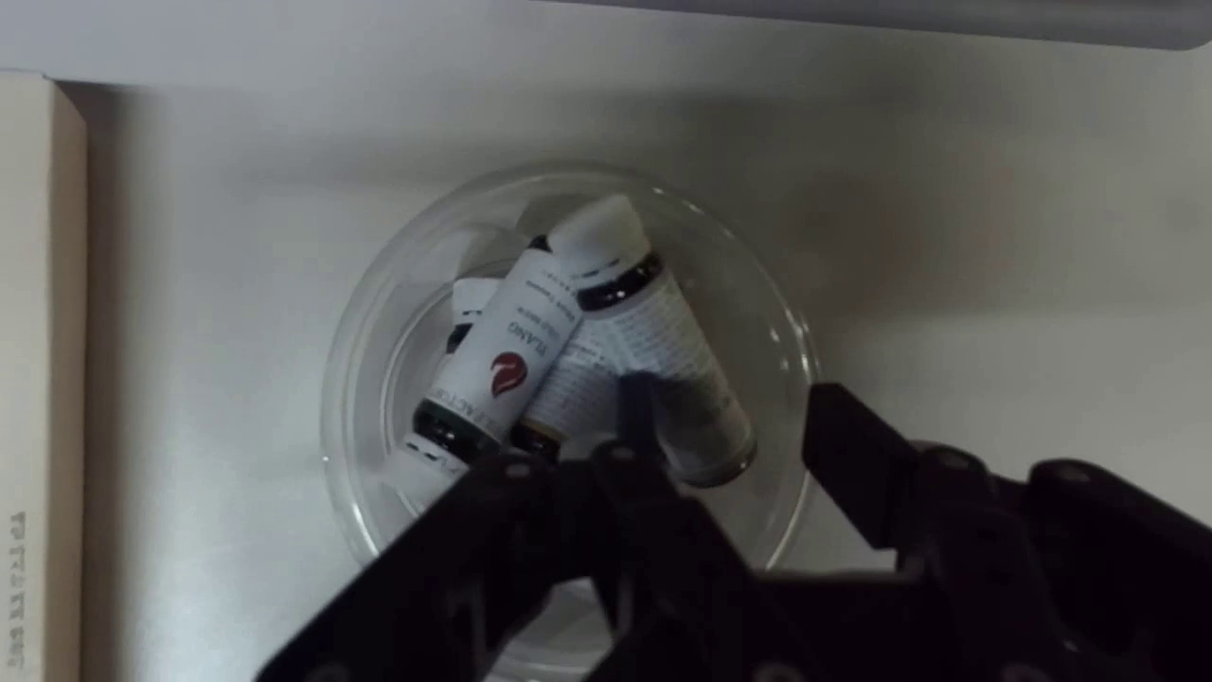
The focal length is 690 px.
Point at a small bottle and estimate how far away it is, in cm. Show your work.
Pixel: (490, 377)
Opposite edges: (445, 451), (558, 268)
Span in pixels = √((558 - 445)² + (451 - 268)²) = 215 px
Physical span ≈ 5.1 cm
Distance from the camera = focal length · physical span / span in pixels = 690 · 5.1 / 215 = 16.4 cm
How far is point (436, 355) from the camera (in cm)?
21.8
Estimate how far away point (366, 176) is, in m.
0.22
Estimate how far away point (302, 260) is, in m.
0.21
